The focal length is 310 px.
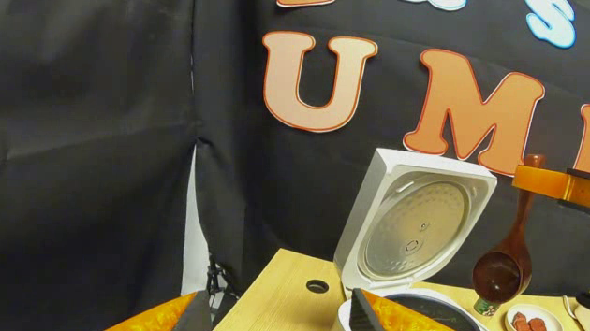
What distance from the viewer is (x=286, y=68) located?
80.2 centimetres

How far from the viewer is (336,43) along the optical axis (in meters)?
0.731

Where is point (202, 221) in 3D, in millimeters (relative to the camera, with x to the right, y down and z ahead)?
(-329, 226, 1017)

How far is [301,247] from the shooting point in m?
0.935

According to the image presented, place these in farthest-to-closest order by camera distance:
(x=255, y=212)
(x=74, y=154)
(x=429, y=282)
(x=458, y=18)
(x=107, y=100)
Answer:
(x=255, y=212), (x=429, y=282), (x=458, y=18), (x=107, y=100), (x=74, y=154)

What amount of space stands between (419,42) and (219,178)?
2.548 feet

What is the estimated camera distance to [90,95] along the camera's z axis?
1.680ft

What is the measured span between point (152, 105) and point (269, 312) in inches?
25.53

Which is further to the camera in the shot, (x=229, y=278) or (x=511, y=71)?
(x=229, y=278)

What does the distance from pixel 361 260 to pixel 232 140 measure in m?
0.680

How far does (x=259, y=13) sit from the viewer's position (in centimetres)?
79.3

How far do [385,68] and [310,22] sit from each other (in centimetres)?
25.4

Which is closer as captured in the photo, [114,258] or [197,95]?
[114,258]

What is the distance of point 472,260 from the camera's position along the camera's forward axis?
72.2cm

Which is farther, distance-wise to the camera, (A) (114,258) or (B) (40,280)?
(A) (114,258)

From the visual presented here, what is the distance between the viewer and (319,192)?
0.853 metres

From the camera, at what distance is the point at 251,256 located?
105.8 centimetres

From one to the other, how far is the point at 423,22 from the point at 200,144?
795 millimetres

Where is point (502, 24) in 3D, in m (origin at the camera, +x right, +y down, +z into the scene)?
(0.568, -0.436, 0.578)

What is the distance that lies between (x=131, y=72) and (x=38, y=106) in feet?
0.913

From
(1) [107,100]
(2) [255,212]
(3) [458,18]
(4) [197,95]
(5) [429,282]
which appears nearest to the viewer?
(1) [107,100]

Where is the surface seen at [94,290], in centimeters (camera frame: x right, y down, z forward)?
(-50.9, 36.1, 57.4)

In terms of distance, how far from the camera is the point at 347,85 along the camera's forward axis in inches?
29.50
